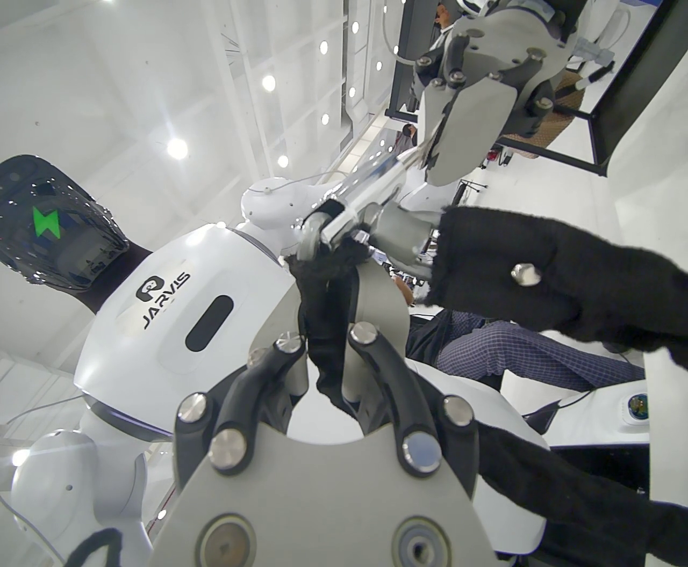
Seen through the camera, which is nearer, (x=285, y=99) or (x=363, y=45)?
(x=285, y=99)

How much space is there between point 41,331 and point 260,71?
4.749 m

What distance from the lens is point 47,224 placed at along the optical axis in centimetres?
34.0

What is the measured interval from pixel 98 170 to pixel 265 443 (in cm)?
407.7

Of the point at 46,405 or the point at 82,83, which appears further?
the point at 46,405

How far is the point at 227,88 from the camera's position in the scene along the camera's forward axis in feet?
12.123

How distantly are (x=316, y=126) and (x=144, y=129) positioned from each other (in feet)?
12.112

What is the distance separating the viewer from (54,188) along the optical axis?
357mm

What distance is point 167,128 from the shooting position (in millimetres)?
3315

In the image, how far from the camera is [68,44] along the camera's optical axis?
85.22 inches

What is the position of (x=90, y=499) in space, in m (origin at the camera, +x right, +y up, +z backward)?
(-0.261, -0.243, -0.255)

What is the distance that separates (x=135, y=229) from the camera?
3.434 metres

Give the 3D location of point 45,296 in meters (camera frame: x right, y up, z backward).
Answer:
(-3.353, -0.225, -2.869)

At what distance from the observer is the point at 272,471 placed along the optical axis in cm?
5.6

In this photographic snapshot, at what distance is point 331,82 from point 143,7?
3.971 metres

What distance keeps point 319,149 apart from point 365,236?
6.864 metres

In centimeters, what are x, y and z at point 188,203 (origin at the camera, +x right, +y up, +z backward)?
(-219.0, 112.4, -393.6)

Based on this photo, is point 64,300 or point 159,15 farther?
point 64,300

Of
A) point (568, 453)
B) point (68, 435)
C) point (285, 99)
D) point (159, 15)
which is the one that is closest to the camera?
point (68, 435)

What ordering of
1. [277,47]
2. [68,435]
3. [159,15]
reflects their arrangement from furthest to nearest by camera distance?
1. [277,47]
2. [159,15]
3. [68,435]

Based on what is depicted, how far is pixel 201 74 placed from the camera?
3.364 meters

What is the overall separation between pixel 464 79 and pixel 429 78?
2.7 cm

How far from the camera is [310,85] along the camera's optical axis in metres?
5.141
